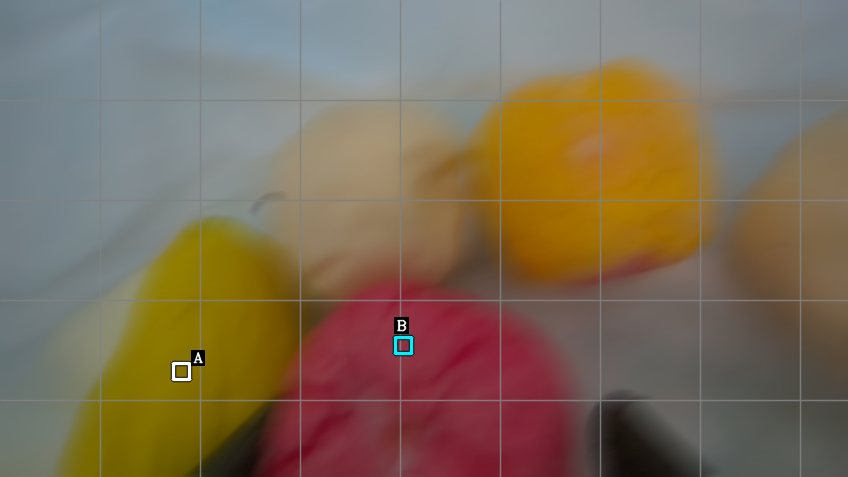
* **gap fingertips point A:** 3 in
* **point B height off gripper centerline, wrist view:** up: 1 in
